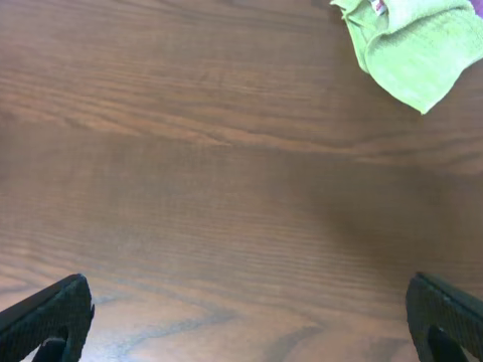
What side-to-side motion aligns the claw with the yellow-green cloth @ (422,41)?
Just about 20.8 centimetres to the right.

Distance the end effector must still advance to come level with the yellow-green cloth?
Estimated 34.5 centimetres.

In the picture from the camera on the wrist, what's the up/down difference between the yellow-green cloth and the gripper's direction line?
Offset is 6.1 centimetres up.

